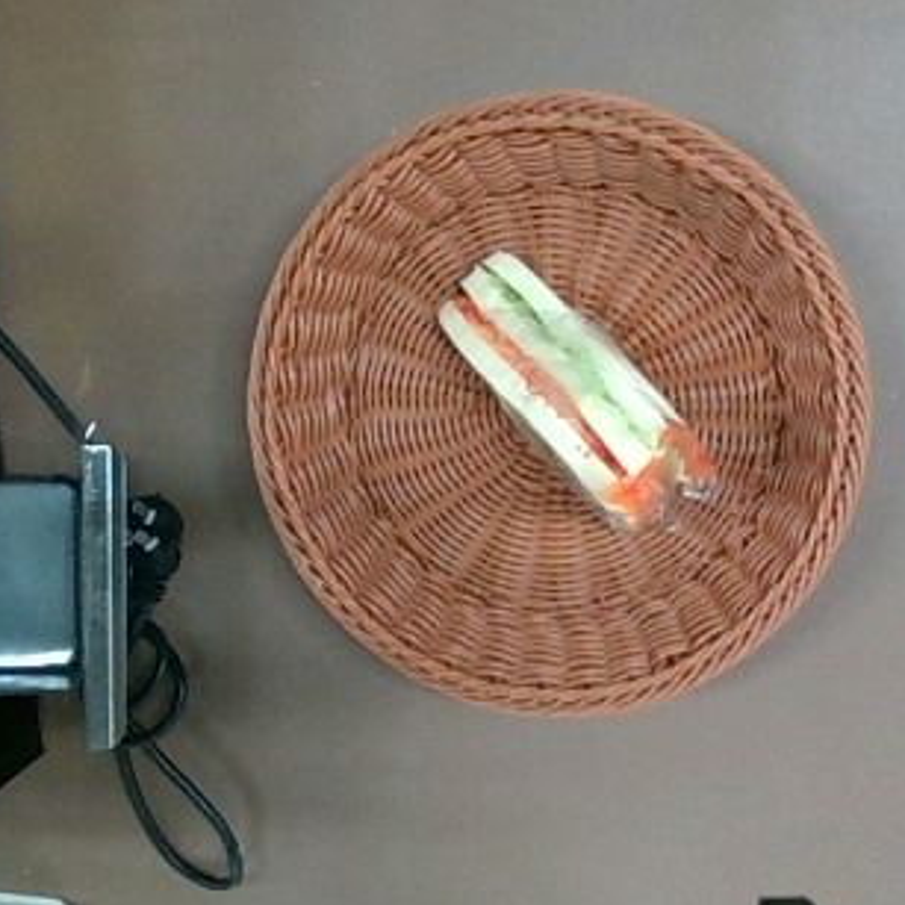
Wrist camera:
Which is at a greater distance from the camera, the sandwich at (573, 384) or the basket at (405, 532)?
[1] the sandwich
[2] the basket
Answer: 2
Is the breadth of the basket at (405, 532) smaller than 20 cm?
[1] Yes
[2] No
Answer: 2
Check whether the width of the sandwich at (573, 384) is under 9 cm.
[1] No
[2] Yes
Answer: 2
